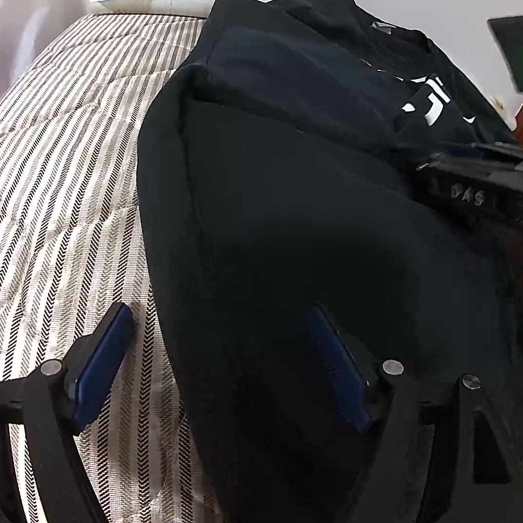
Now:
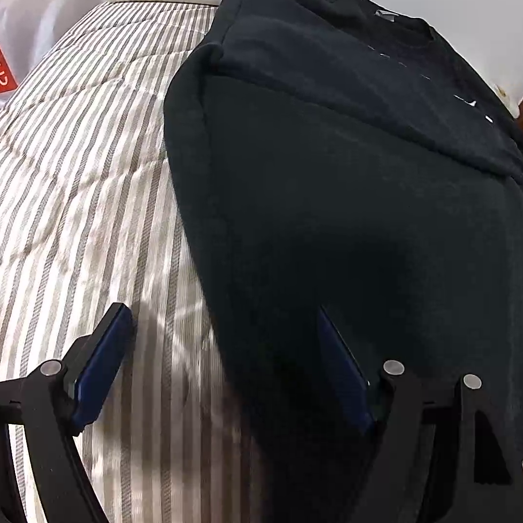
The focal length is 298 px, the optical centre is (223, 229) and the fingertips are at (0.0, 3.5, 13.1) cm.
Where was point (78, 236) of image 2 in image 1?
[52, 266]
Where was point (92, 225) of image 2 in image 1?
[66, 258]
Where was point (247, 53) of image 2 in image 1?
[234, 72]
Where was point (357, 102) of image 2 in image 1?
[352, 126]
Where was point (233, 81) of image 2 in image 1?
[218, 107]
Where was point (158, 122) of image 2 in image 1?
[133, 157]
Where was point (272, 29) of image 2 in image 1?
[262, 45]
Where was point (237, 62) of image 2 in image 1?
[224, 84]
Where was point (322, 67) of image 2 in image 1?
[313, 86]
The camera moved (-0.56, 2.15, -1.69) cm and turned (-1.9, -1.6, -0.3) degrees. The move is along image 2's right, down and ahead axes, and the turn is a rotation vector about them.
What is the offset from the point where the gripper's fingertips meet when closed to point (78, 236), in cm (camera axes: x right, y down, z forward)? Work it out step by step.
In image 1: (52, 266)
Lens distortion: too large to triangulate
Depth by eye ≈ 13.7 cm
Right of the camera ≈ -7.3 cm
Down from the camera ≈ 0.4 cm
Offset = (right, down, depth) − fingertips = (-7.3, 0.4, 13.7) − (0.0, 3.5, 13.1) = (-7.3, -3.1, 0.6) cm
Between the fingers? no
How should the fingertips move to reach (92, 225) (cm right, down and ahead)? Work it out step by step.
In image 1: (66, 258)
Lens distortion: too large to triangulate
Depth by eye ≈ 14.1 cm
Right of the camera ≈ -6.7 cm
Down from the camera ≈ -0.2 cm
Offset = (right, down, depth) − fingertips = (-6.7, -0.2, 14.1) − (0.0, 3.5, 13.1) = (-6.7, -3.7, 1.0) cm
Between the fingers? no
